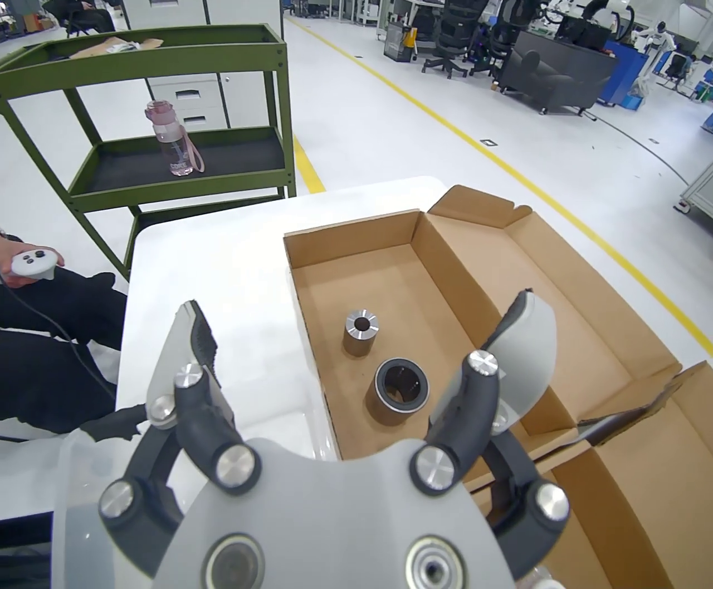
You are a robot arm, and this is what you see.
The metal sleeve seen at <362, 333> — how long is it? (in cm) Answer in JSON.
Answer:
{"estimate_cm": 5.8}
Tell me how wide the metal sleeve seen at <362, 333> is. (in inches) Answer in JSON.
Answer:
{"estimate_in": 1.4}
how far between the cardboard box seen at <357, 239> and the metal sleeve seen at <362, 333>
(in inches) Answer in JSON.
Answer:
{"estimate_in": 6.5}
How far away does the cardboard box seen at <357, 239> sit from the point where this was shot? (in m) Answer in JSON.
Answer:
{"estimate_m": 0.405}
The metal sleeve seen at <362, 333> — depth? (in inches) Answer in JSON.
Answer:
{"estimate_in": 11.5}
